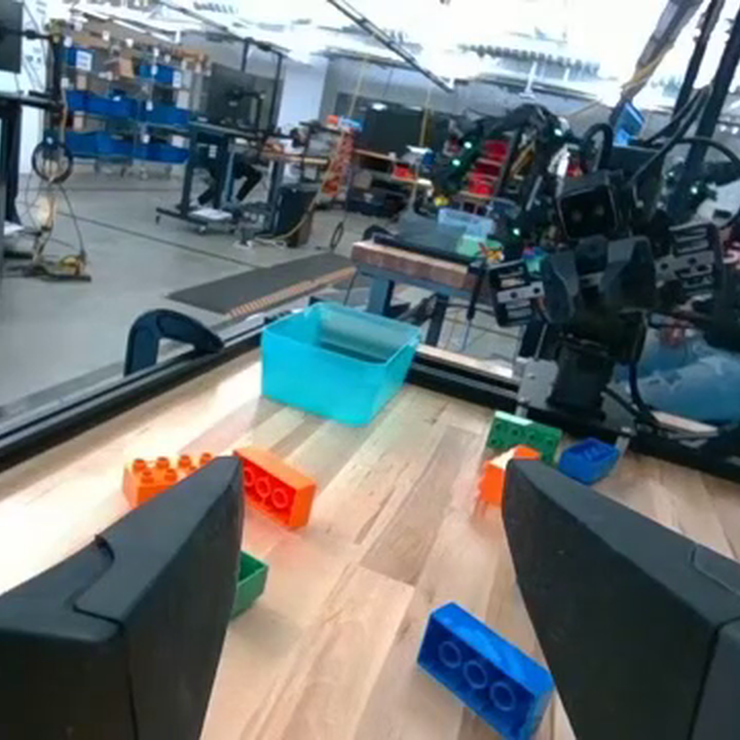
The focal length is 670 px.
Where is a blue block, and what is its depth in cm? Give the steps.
Pixel: (473, 660)
Edge pixels: (461, 700), (506, 644)
Size in pixels = √((506 − 461)² + (700 − 644)²) = 72 px
Real size ≈ 3.7 cm
Depth = focal length × real size ÷ size in pixels = 670 × 3.7 ÷ 72 = 34.4 cm
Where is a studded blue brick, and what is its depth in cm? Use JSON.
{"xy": [588, 461], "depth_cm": 61.0}
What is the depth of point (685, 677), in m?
0.064
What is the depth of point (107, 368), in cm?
304.2
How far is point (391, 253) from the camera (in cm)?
187.4
